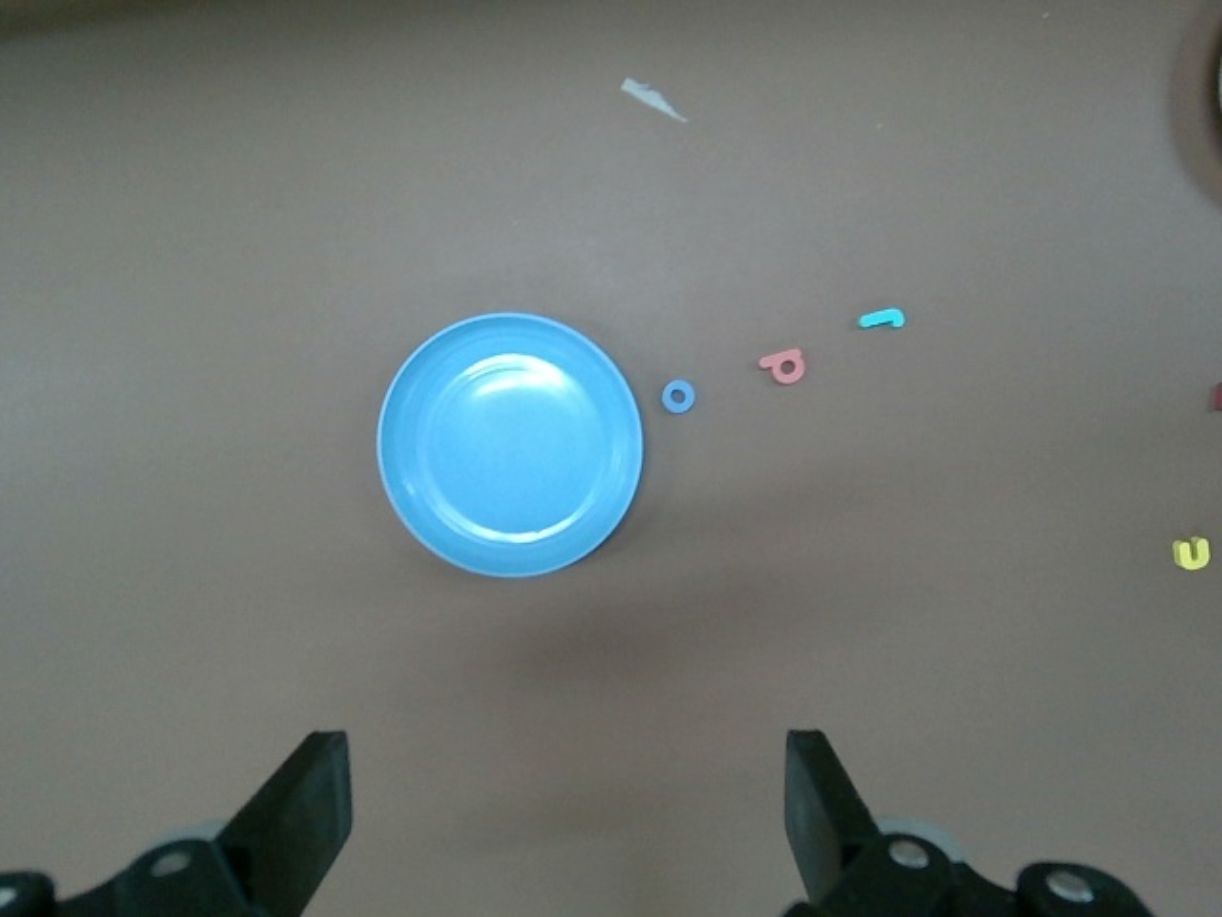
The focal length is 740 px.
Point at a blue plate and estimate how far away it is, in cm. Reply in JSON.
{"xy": [510, 444], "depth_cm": 57.0}
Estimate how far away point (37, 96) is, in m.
0.543
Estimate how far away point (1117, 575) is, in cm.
59.3
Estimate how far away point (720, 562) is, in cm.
58.8
